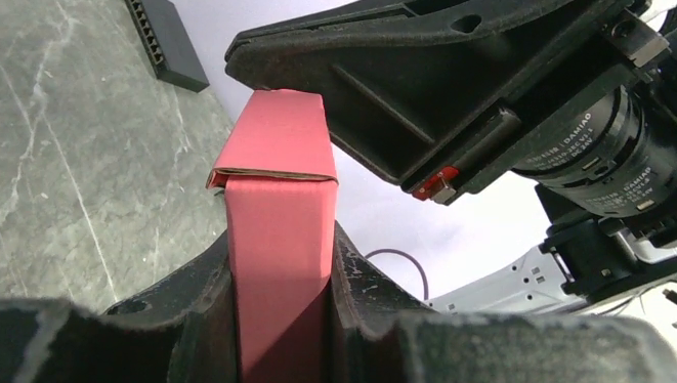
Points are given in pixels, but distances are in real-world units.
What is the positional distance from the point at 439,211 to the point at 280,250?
2.565 feet

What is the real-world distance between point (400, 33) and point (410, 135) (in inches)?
1.64

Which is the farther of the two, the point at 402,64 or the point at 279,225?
the point at 402,64

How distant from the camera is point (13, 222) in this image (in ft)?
1.013

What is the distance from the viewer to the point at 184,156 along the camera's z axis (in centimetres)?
56.3

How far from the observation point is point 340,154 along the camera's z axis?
0.826m

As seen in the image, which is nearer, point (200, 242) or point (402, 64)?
point (402, 64)

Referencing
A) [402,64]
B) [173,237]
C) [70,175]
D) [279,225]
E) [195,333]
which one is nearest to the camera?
[195,333]

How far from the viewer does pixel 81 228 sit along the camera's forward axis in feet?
1.191

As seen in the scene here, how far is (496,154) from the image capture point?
0.545 feet

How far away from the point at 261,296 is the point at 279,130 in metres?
0.043

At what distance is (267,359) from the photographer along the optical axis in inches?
4.04

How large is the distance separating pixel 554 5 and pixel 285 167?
0.100 m

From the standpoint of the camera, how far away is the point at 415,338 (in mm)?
38

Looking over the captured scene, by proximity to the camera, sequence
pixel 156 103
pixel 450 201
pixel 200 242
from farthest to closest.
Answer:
1. pixel 156 103
2. pixel 200 242
3. pixel 450 201

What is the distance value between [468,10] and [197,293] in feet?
0.399

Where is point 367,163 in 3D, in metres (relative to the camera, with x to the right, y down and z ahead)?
(0.011, -0.011, 0.176)

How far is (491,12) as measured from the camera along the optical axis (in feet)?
0.462

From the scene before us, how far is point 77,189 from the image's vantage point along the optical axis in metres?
0.377

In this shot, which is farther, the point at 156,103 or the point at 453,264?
the point at 453,264

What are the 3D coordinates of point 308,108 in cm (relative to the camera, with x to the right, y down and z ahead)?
(-0.9, -2.6, 13.7)

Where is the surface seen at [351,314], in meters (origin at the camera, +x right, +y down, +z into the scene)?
(0.002, 0.020, 0.072)

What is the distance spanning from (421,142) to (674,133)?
0.133m
